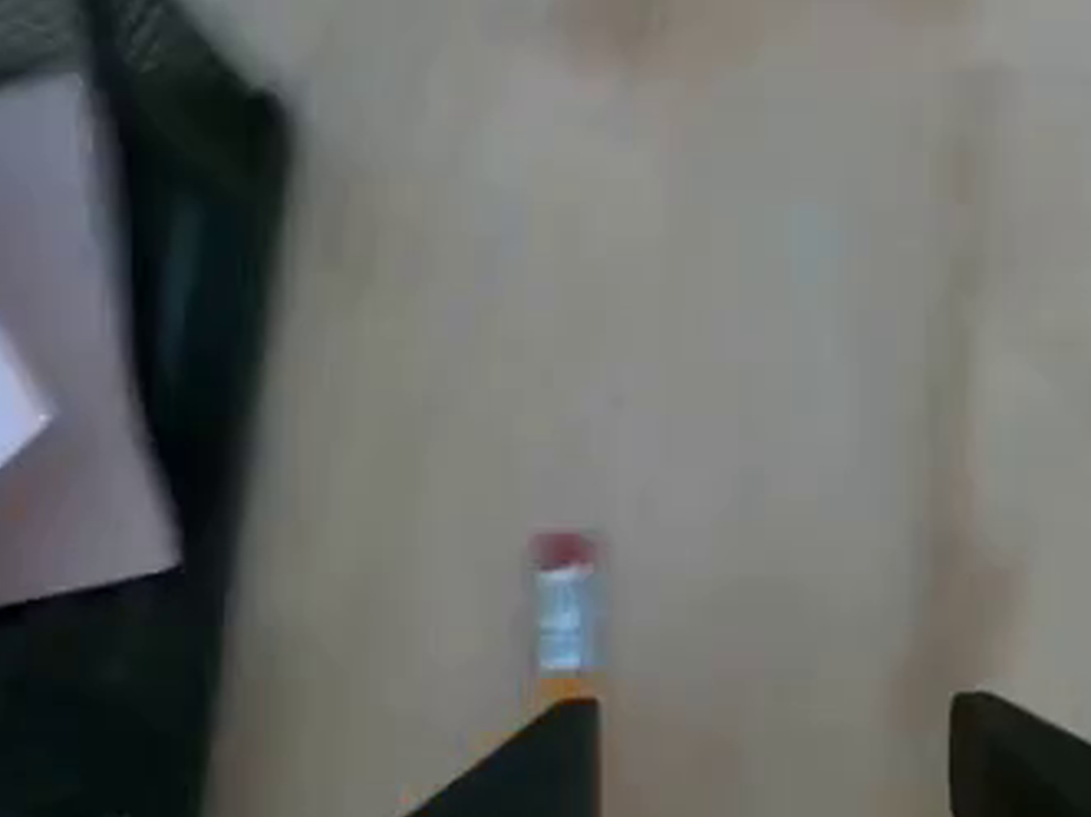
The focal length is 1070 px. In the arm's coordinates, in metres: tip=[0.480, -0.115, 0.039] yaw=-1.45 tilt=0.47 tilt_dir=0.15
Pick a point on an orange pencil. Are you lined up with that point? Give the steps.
Orange pencil: pixel (561, 653)
Going straight down, the gripper lands at: (745, 717)
Error right in the picture ≈ -0.026 m
Error up in the picture ≈ 0.009 m
Picture right, in the arm's axes = (cos(yaw), sin(yaw)) = (cos(-1.45), sin(-1.45)) = (0.121, -0.993)
Picture up, in the arm's axes = (-sin(yaw), cos(yaw)) = (0.993, 0.121)
Move = error right × picture right + error up × picture up = -0.026 × (0.121, -0.993) + 0.009 × (0.993, 0.121) = (0.006, 0.027) m
New position = tip + move = (0.480, -0.115) + (0.006, 0.027) = (0.486, -0.088) m
Length of the move = √(0.006² + 0.027²) = 0.028 m
Lined up (within 0.02 m)? 0.028 ≥ 0.02, so no
